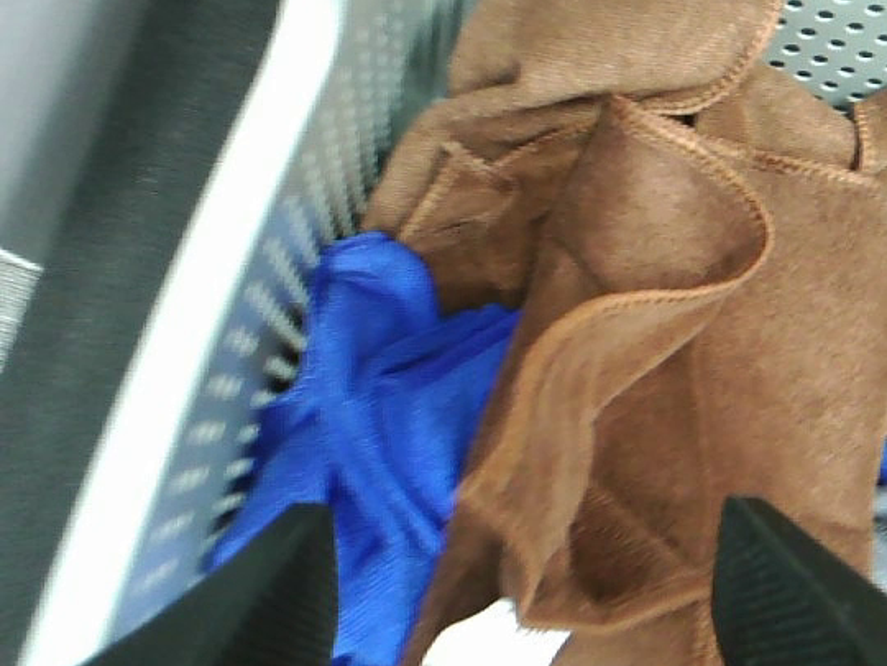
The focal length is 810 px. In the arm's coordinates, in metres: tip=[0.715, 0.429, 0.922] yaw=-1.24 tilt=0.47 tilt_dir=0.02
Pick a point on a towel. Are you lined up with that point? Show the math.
Towel: at (690, 364)
Spot straight below the gripper: (493, 530)
Error right in the image ≈ 0.074 m
Error up in the image ≈ 0.038 m
Image right, in the arm's axes = (cos(yaw), sin(yaw)) = (cos(-1.24), sin(-1.24)) = (0.325, -0.946)
Image up, in the arm's axes = (-sin(yaw), cos(yaw)) = (0.946, 0.325)
Move = error right × image right + error up × image up = 0.074 × (0.325, -0.946) + 0.038 × (0.946, 0.325) = (0.060, -0.058) m
New position = tip + move = (0.715, 0.429) + (0.060, -0.058) = (0.775, 0.371) m
Length of the move = √(0.060² + (-0.058)²) = 0.083 m
Lined up (within 0.02 m)? 0.083 ≥ 0.02, so no
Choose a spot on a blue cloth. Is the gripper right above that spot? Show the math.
Blue cloth: at (378, 431)
Spot straight below the gripper: (493, 530)
Error right in the image ≈ -0.022 m
Error up in the image ≈ 0.017 m
Image right, in the arm's axes = (cos(yaw), sin(yaw)) = (cos(-1.24), sin(-1.24)) = (0.325, -0.946)
Image up, in the arm's axes = (-sin(yaw), cos(yaw)) = (0.946, 0.325)
Move = error right × image right + error up × image up = -0.022 × (0.325, -0.946) + 0.017 × (0.946, 0.325) = (0.009, 0.026) m
New position = tip + move = (0.715, 0.429) + (0.009, 0.026) = (0.724, 0.455) m
Length of the move = √(0.009² + 0.026²) = 0.028 m
Lined up (within 0.02 m)? 0.028 ≥ 0.02, so no
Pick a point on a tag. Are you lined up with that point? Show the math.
Tag: at (493, 655)
Spot straight below the gripper: (493, 530)
Error right in the image ≈ 0.007 m
Error up in the image ≈ -0.035 m
Image right, in the arm's axes = (cos(yaw), sin(yaw)) = (cos(-1.24), sin(-1.24)) = (0.325, -0.946)
Image up, in the arm's axes = (-sin(yaw), cos(yaw)) = (0.946, 0.325)
Move = error right × image right + error up × image up = 0.007 × (0.325, -0.946) + (-0.035) × (0.946, 0.325) = (-0.031, -0.018) m
New position = tip + move = (0.715, 0.429) + (-0.031, -0.018) = (0.684, 0.411) m
Length of the move = √((-0.031)² + (-0.018)²) = 0.036 m
Lined up (within 0.02 m)? 0.036 ≥ 0.02, so no
